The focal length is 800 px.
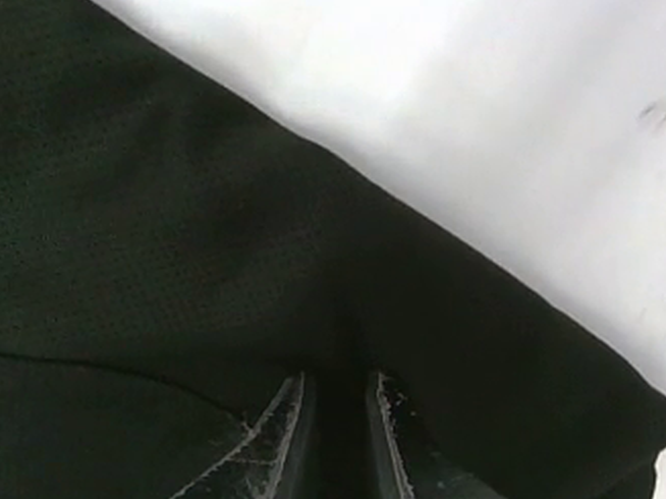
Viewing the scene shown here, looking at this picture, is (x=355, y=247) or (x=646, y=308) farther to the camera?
(x=646, y=308)

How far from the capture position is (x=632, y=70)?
0.147 meters

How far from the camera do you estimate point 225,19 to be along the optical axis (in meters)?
0.133

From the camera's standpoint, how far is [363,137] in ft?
0.466

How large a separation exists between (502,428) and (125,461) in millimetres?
71

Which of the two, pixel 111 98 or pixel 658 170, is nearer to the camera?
pixel 111 98

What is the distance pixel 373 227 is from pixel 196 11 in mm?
46

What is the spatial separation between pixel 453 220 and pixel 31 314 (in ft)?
0.251

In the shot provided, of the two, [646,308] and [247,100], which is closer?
[247,100]

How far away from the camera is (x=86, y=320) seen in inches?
5.35

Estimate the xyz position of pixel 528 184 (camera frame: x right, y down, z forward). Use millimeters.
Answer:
(37, -12, 150)

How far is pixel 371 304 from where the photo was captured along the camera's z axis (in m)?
0.142

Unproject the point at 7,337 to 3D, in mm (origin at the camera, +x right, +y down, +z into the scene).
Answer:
(-55, 15, 136)

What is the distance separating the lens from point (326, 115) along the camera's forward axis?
0.140m

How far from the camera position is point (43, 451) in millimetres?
142

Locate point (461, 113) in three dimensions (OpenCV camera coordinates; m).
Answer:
(0.023, -0.024, 0.144)

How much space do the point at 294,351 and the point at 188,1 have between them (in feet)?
0.202

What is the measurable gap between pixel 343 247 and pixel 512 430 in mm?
51

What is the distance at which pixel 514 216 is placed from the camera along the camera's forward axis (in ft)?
0.495

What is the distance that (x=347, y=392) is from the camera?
0.478 ft
